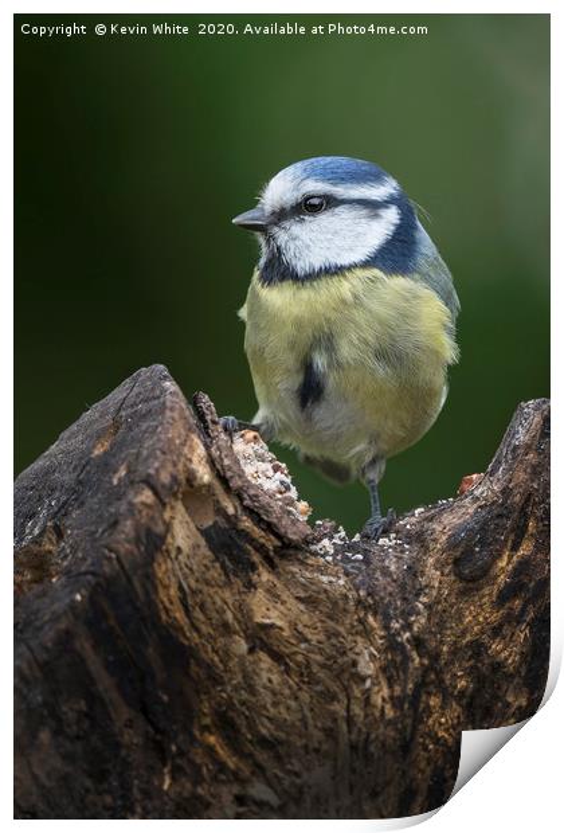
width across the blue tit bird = 4.1 cm
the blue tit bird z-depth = 33.1 cm
